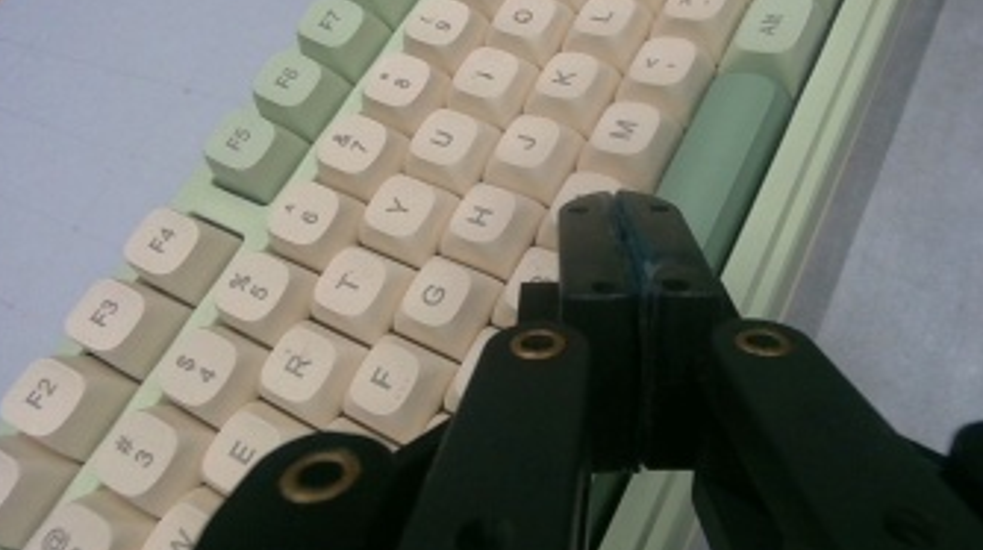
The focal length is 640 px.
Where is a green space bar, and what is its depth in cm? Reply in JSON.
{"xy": [728, 142], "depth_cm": 12.6}
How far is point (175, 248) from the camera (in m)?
0.14
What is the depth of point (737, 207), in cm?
12.4
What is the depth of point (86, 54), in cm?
25.2
